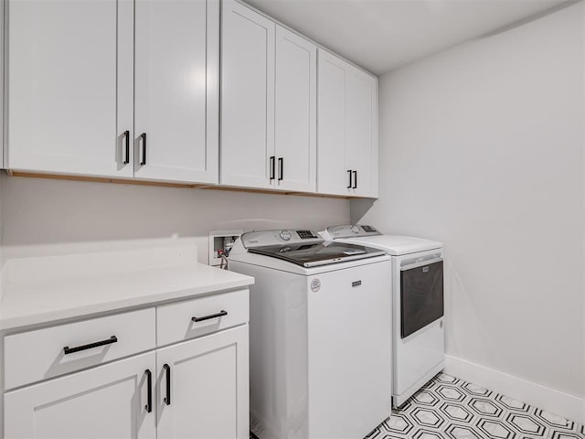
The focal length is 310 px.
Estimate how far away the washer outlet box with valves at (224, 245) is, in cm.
193.9
